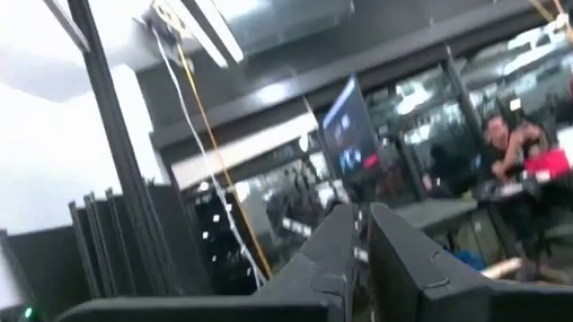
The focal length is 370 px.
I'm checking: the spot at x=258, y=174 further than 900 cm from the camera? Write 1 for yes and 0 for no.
0
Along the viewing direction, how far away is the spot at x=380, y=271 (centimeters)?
8.1 cm.
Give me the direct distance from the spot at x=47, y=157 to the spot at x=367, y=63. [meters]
3.119 m.
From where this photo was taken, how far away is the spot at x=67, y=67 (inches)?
136.4 in.
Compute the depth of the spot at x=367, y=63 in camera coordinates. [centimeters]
354.2 cm.
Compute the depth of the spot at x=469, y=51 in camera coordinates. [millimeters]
3418 mm.
